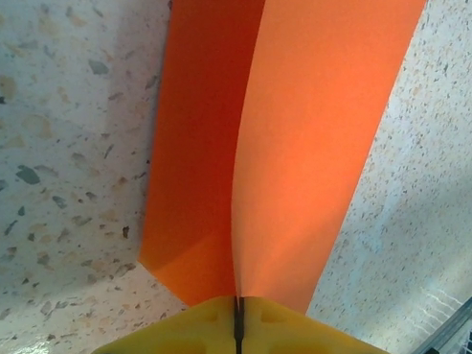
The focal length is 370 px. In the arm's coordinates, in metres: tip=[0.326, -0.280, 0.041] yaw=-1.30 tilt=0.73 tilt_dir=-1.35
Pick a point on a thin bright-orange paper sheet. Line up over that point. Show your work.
Thin bright-orange paper sheet: at (244, 231)
Going straight down, the gripper lands at: (213, 291)
Offset right in the picture ≈ 0.009 m
Offset up in the picture ≈ 0.017 m
Picture right, in the arm's axes = (cos(yaw), sin(yaw)) = (cos(-1.30), sin(-1.30)) = (0.267, -0.964)
Picture up, in the arm's axes = (-sin(yaw), cos(yaw)) = (0.964, 0.267)
Move = offset right · picture right + offset up · picture up = 0.009 · (0.267, -0.964) + 0.017 · (0.964, 0.267) = (0.019, -0.004) m
Goal = tip + move = (0.326, -0.280) + (0.019, -0.004) = (0.345, -0.284) m
Length of the move = √(0.019² + (-0.004)²) = 0.019 m
Lined up to begin with (within 0.02 m)? 0.019 < 0.02, so yes
